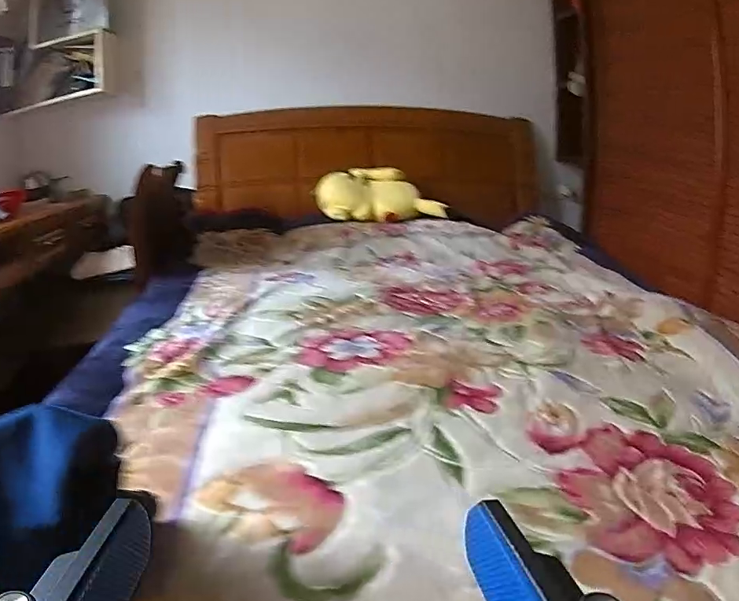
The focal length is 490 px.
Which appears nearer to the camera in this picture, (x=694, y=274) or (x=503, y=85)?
(x=694, y=274)

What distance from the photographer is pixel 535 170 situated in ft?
6.41

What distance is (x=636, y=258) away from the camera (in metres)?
1.45

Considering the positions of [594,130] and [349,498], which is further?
[594,130]

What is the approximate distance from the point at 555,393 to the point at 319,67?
1629 millimetres

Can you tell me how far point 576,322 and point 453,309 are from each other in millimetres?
267

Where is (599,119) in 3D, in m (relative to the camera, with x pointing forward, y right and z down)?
(1.585, 0.865, -0.698)

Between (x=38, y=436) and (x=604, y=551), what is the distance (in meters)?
0.50

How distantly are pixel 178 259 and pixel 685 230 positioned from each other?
1.51 m

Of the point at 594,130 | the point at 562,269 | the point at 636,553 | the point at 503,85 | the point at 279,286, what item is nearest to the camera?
the point at 636,553

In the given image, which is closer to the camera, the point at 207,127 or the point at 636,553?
the point at 636,553

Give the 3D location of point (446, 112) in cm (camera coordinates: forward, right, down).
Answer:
(188.2, 33.1, -78.0)

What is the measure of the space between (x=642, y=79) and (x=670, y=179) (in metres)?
0.36

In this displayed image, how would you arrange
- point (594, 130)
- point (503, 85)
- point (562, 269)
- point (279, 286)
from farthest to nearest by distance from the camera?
1. point (503, 85)
2. point (594, 130)
3. point (562, 269)
4. point (279, 286)

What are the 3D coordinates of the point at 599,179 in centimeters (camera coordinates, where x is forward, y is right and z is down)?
(164.1, 86.3, -47.6)

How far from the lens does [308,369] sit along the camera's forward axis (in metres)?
0.73

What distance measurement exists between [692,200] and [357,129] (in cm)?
122.8

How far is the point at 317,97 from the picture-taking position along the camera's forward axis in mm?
1843

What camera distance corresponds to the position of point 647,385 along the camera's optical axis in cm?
69.4

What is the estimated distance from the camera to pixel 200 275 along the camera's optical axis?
122.1 cm

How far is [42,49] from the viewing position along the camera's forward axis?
1.40 meters

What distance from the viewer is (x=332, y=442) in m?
0.54

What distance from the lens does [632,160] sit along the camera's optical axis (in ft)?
4.68
